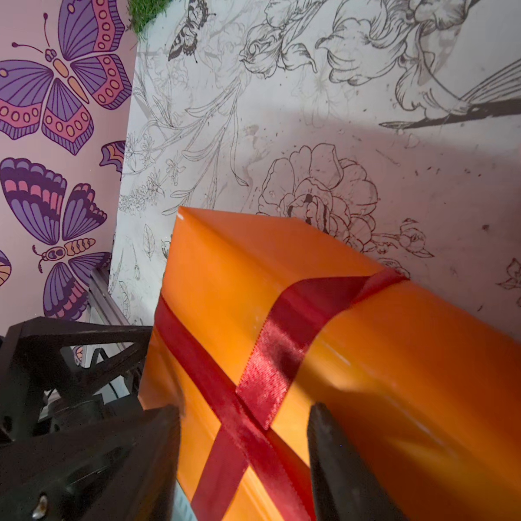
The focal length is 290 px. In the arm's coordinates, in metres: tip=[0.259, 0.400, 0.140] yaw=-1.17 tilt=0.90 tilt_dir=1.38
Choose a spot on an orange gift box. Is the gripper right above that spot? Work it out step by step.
Orange gift box: pixel (473, 429)
Spot straight below the gripper: (280, 401)
Offset right in the picture ~ 0.056 m
Offset up in the picture ~ 0.011 m (measured in the arm's xy plane; from this camera angle, the point appears below the landing spot)
Picture right, in the arm's axes = (cos(yaw), sin(yaw)) = (cos(-1.17), sin(-1.17)) = (0.390, -0.921)
Picture up, in the arm's axes = (-sin(yaw), cos(yaw)) = (0.921, 0.390)
Move = offset right * picture right + offset up * picture up = 0.056 * (0.390, -0.921) + 0.011 * (0.921, 0.390) = (0.032, -0.047) m
Goal = tip + move = (0.259, 0.400) + (0.032, -0.047) = (0.291, 0.353) m
Length of the move = sqrt(0.032**2 + (-0.047)**2) = 0.057 m
Lined up (within 0.02 m)? 0.057 >= 0.02, so no
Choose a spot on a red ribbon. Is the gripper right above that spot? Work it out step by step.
Red ribbon: pixel (245, 404)
Spot straight below the gripper: (280, 401)
Offset right in the picture ~ -0.018 m
Offset up in the picture ~ -0.007 m
Picture right, in the arm's axes = (cos(yaw), sin(yaw)) = (cos(-1.17), sin(-1.17)) = (0.390, -0.921)
Picture up, in the arm's axes = (-sin(yaw), cos(yaw)) = (0.921, 0.390)
Move = offset right * picture right + offset up * picture up = -0.018 * (0.390, -0.921) + (-0.007) * (0.921, 0.390) = (-0.013, 0.014) m
Goal = tip + move = (0.259, 0.400) + (-0.013, 0.014) = (0.246, 0.414) m
Length of the move = sqrt((-0.013)**2 + 0.014**2) = 0.019 m
Lined up (within 0.02 m)? 0.019 < 0.02, so yes
